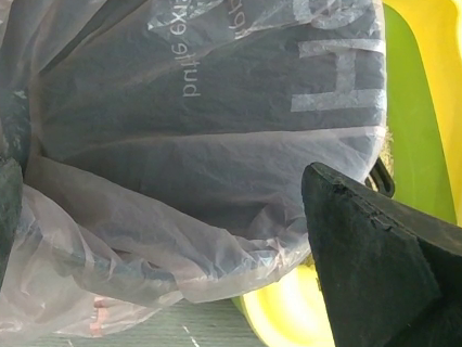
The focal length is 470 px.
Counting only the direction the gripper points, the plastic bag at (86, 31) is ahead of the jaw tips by 0.165 m.
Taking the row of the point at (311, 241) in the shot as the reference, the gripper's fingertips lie above it.
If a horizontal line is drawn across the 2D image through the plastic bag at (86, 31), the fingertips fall below it.
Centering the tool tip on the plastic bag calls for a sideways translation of 0.053 m to the left.
